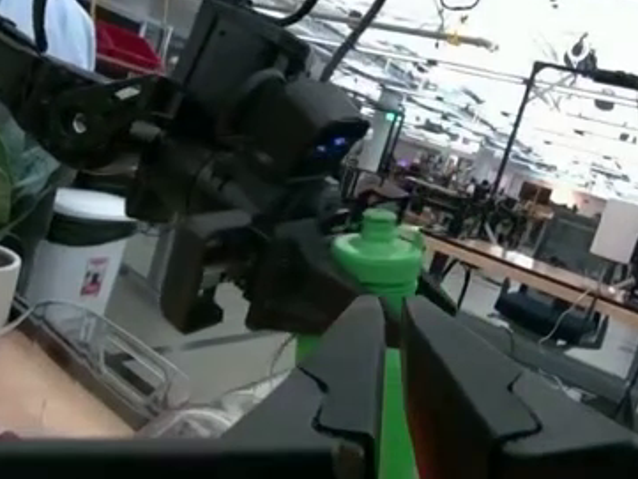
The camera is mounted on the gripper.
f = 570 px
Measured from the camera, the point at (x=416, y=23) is 485.5 centimetres away.
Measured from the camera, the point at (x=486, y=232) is 294.4 centimetres away.
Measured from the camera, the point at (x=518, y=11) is 444.0 centimetres away.
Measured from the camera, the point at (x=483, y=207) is 297.1 centimetres away.
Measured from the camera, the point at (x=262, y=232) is 28.2 centimetres away.
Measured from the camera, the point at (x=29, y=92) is 34.7 centimetres away.
